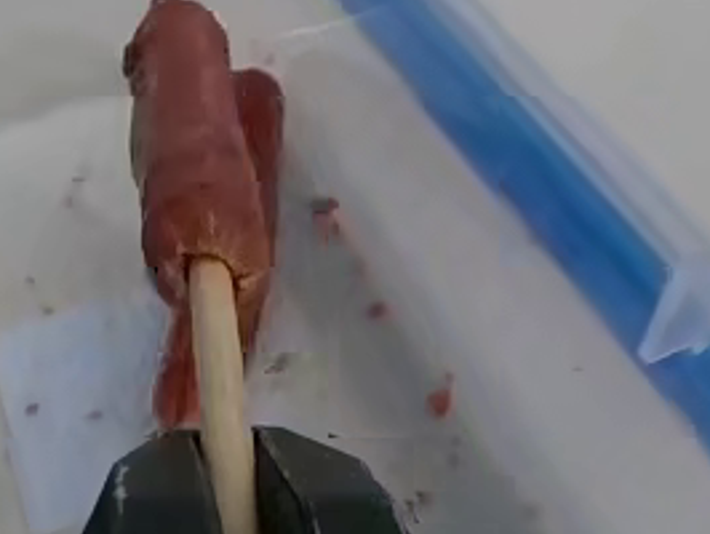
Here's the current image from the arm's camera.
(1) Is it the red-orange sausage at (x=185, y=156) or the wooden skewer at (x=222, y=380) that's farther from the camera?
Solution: the red-orange sausage
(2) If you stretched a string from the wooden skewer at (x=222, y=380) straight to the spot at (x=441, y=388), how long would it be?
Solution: approximately 11.3 centimeters
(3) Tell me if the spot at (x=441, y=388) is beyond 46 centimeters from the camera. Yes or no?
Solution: no
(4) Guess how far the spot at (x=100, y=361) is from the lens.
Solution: approximately 21.9 centimeters
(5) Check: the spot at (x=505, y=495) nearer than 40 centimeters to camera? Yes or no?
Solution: yes
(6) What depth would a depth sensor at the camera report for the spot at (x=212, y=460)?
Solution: approximately 9.0 centimeters
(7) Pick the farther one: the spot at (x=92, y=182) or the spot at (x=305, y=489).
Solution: the spot at (x=92, y=182)
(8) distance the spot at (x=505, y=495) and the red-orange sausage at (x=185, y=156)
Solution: approximately 9.0 centimeters
